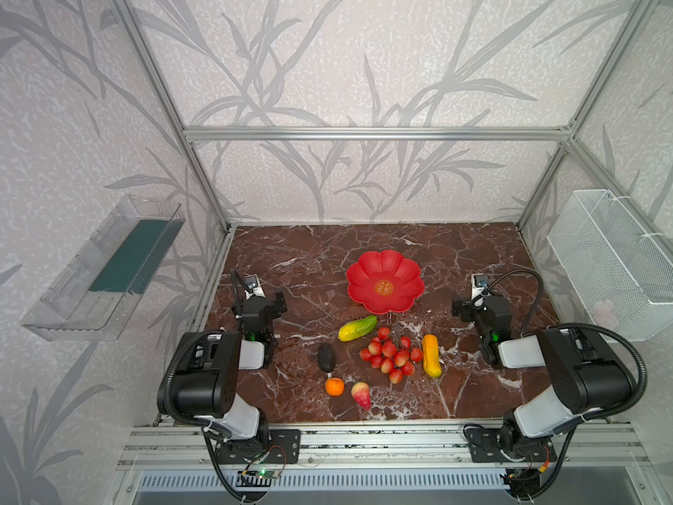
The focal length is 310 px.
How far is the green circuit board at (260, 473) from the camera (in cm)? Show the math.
True size ≈ 8.5 cm
Opposite edges: (242, 473), (279, 473)
Apparent size = 279 − 242 = 37 px
Distance = focal length × true size ÷ apparent size = 310 × 8.5 ÷ 37 = 71.2 cm
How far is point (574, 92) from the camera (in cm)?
89.2
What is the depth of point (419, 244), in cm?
117.1
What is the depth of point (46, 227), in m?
0.57
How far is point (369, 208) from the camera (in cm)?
122.2
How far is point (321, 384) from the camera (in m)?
0.85
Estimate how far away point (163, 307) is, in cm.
91.3
